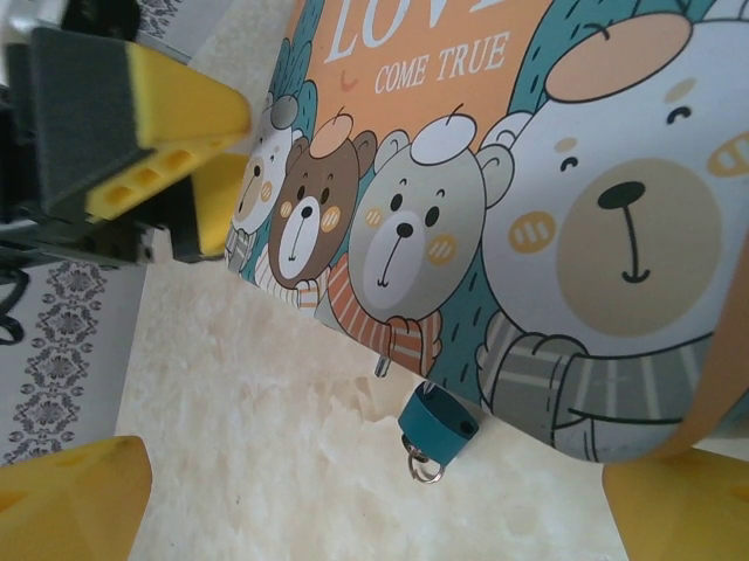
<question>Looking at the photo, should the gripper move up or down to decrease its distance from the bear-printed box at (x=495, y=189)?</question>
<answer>up</answer>
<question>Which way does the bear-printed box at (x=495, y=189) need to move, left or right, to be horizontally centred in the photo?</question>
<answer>left</answer>
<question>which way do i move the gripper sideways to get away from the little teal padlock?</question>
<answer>left</answer>
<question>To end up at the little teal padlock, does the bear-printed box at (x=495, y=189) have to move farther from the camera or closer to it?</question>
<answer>farther</answer>
